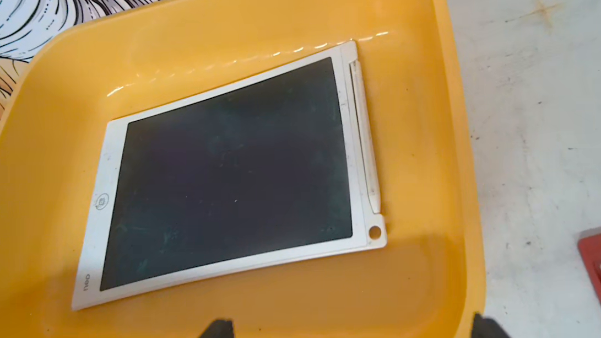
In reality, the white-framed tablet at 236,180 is 15.5 centimeters wide.
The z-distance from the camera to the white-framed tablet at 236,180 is 29.3 centimeters.
